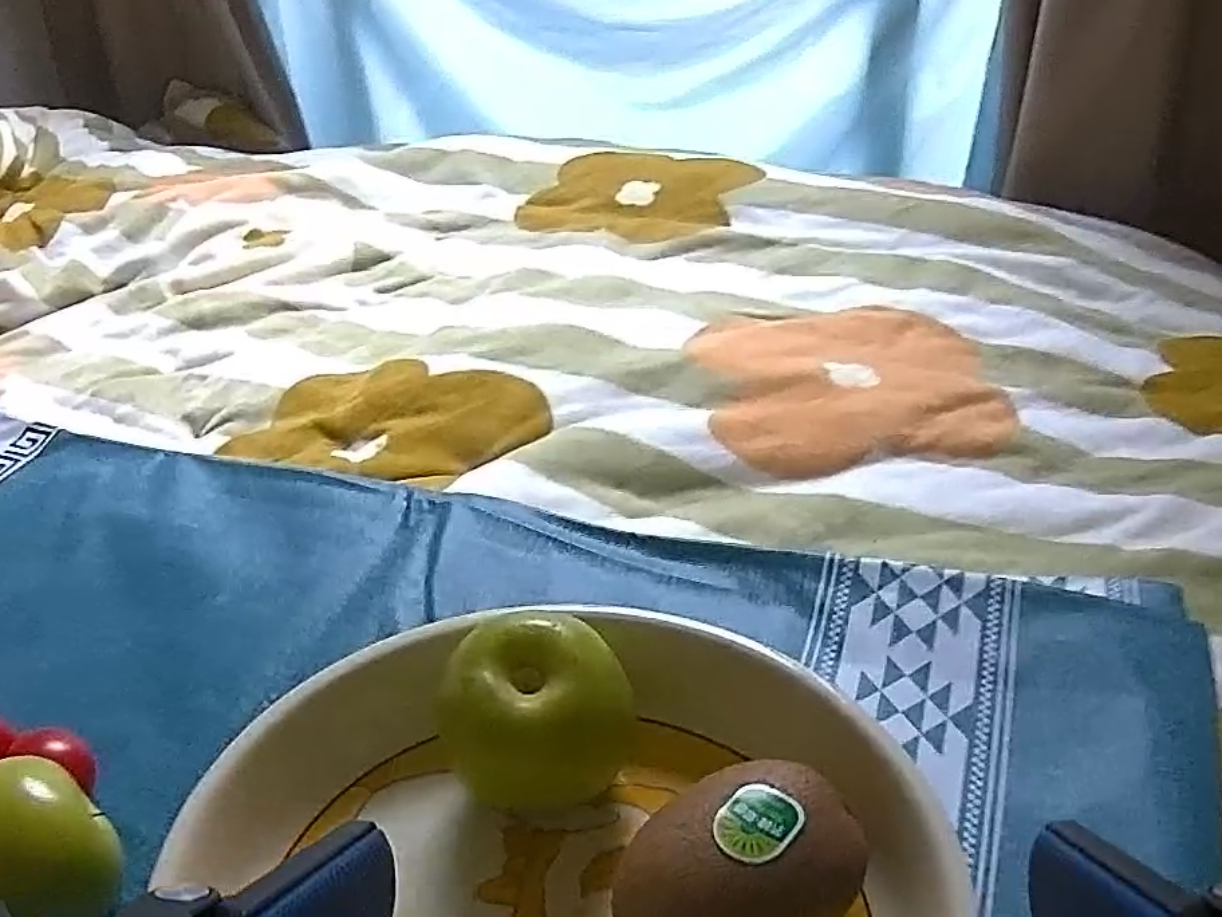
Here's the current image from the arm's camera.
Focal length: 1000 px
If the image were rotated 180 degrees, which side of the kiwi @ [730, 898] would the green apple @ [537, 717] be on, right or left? right
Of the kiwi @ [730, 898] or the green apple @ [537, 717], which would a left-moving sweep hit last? the green apple
